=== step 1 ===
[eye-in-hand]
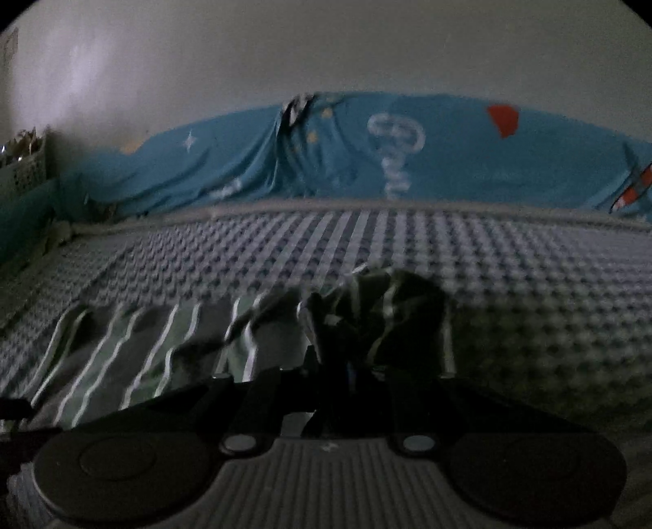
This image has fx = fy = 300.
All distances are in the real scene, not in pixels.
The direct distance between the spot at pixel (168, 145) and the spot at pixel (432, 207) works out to 19 inches.
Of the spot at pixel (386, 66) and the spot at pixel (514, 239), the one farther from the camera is the spot at pixel (386, 66).
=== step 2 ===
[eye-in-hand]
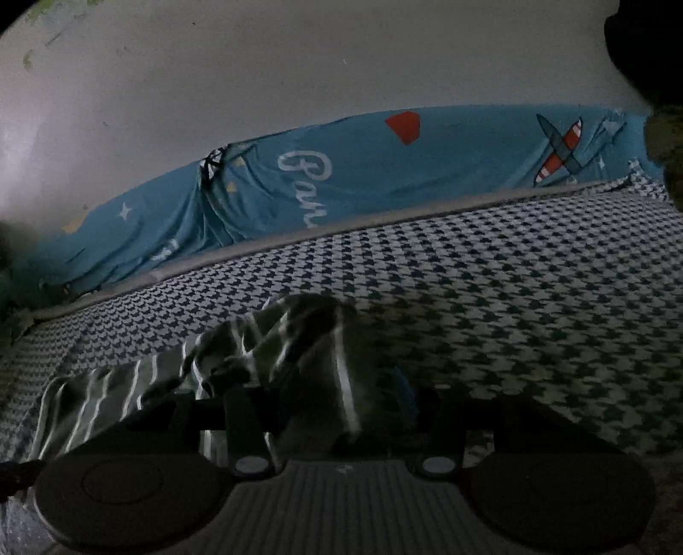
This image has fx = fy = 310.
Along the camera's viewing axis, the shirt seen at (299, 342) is 9 inches out.
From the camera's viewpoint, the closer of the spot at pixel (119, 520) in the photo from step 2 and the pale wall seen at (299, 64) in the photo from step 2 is the spot at pixel (119, 520) in the photo from step 2.
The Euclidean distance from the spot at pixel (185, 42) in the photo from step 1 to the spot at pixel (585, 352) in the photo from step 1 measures 31 inches.
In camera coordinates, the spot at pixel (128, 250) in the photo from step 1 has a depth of 16 inches.
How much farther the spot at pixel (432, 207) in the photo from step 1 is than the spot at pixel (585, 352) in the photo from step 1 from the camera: 9 inches.
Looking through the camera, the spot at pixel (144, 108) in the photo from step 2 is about 18 inches away.
